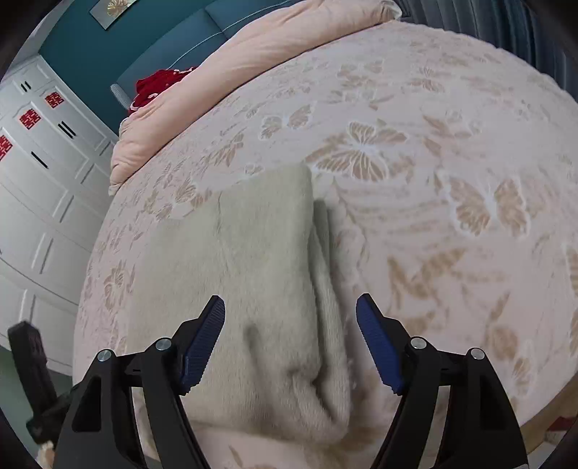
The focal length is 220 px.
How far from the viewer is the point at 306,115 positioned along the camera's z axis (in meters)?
0.375

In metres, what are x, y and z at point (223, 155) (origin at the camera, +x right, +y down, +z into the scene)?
(-0.143, -0.187, 0.437)

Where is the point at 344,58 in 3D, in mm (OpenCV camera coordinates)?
(165, -565, 499)

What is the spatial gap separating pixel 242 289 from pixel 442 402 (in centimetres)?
18.7

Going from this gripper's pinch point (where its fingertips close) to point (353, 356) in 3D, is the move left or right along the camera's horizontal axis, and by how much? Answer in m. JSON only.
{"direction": "right", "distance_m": 0.049}

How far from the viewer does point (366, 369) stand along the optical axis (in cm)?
14.8

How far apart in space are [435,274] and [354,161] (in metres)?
0.172

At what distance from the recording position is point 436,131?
229 mm

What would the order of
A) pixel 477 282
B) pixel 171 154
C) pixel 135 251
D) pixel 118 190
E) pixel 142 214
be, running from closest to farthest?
pixel 477 282 < pixel 135 251 < pixel 142 214 < pixel 171 154 < pixel 118 190

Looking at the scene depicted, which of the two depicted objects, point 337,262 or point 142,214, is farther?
point 142,214

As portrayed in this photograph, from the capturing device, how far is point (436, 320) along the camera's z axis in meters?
0.141

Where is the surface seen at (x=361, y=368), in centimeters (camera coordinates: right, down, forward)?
(5.5, 9.8, 15.0)

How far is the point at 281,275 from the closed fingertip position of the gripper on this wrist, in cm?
4.0

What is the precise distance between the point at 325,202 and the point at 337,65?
20.82 inches

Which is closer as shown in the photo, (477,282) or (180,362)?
(180,362)

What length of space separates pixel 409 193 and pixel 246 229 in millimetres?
171

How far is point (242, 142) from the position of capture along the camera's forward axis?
1.408 feet

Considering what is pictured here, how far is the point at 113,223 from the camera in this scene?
0.656m

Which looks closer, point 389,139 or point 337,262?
point 337,262

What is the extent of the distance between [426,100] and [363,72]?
21.9 cm

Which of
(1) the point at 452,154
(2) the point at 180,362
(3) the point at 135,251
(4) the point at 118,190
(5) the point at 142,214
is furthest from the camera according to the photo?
(4) the point at 118,190

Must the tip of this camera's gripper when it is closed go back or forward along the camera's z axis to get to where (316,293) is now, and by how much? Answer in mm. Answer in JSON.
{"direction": "forward", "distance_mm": 36}

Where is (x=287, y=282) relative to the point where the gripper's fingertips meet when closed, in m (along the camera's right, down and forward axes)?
(-0.003, -0.008, 0.033)

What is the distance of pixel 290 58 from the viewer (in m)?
0.719

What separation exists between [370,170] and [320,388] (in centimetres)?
23.0

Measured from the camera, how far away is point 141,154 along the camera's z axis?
0.793 meters

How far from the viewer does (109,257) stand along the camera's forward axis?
52.3 cm
